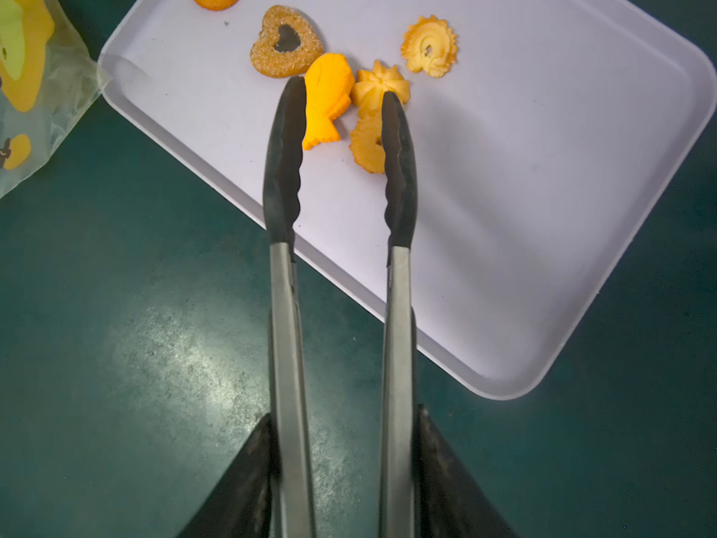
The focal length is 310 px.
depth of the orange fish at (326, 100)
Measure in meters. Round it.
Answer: The camera is 0.21 m from the orange fish at (326, 100).
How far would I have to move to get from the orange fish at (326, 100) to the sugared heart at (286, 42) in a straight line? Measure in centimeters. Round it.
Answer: roughly 6 cm
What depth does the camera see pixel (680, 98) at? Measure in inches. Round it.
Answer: Roughly 9 in.
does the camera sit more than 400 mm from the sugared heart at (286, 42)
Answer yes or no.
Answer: no
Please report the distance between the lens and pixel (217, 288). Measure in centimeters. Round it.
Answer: The camera is 22 cm from pixel (217, 288).
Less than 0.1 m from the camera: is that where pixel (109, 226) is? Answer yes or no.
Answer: no
